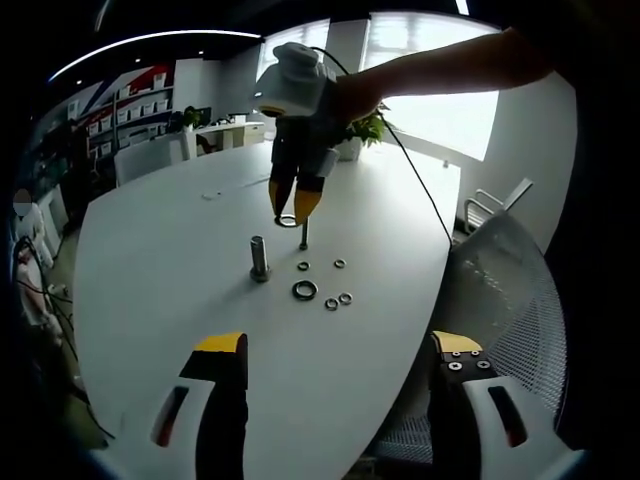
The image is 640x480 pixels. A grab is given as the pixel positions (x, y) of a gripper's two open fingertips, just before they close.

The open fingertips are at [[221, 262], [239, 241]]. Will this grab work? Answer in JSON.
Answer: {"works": false, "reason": "misses"}

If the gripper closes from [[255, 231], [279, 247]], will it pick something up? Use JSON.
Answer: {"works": false, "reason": "misses"}

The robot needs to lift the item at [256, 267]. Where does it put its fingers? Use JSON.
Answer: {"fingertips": [[246, 247], [272, 267]]}

